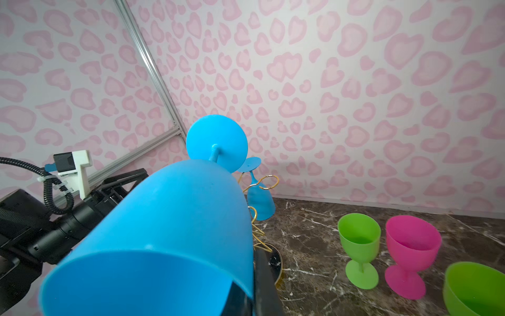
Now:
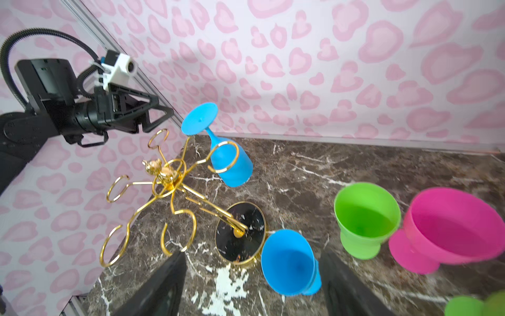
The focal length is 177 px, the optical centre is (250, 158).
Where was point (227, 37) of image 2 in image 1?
[261, 125]
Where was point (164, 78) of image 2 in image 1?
hidden
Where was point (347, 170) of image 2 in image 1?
hidden
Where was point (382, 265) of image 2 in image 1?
[382, 294]
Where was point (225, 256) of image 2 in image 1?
hidden
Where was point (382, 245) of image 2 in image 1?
[379, 277]
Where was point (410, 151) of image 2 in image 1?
[391, 210]
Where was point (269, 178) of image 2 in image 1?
[283, 226]
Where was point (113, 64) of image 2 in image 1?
moved
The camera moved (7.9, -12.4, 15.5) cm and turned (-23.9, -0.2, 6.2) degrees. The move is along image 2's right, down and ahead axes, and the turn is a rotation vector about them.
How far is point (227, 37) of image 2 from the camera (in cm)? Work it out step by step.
In image 1: (261, 125)
Lens distortion: small, but non-square pixels can throw off triangulation
Depth by eye ≈ 45.6 cm
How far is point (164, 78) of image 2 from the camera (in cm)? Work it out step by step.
In image 1: hidden, so can't triangulate
Depth by eye ≈ 68.5 cm
